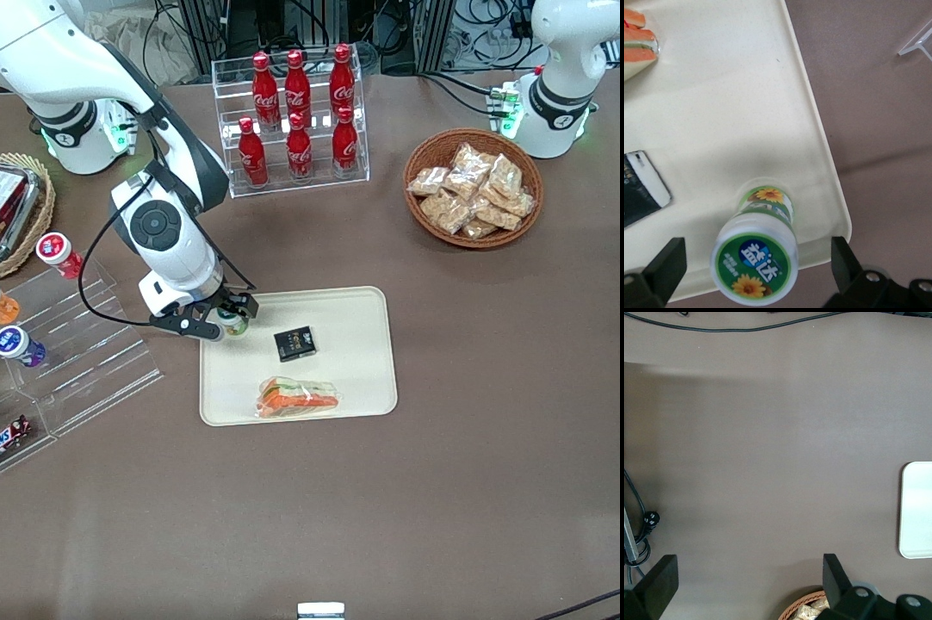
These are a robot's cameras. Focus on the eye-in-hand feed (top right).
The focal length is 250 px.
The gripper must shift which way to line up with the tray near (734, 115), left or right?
left
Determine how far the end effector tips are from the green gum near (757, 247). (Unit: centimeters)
around 1.1 cm
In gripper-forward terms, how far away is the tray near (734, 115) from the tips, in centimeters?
around 7.0 cm
